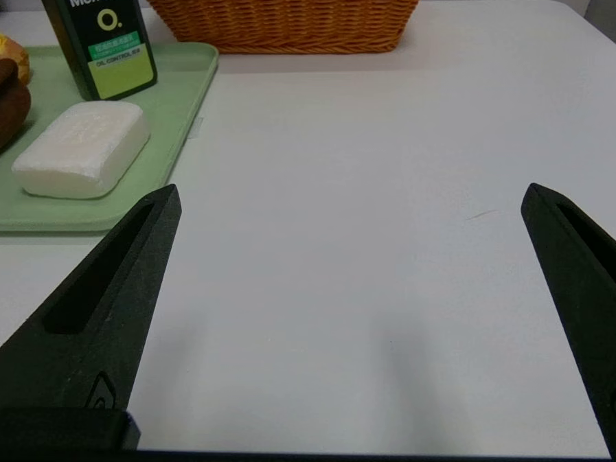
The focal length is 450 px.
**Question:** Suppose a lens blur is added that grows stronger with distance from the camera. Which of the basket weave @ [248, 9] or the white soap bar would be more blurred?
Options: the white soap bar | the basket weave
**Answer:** the basket weave

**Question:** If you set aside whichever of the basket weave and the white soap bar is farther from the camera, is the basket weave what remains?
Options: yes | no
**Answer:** no

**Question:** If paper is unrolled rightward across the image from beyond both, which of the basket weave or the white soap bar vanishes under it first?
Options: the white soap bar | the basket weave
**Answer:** the white soap bar

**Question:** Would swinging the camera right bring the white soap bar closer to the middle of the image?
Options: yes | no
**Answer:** no

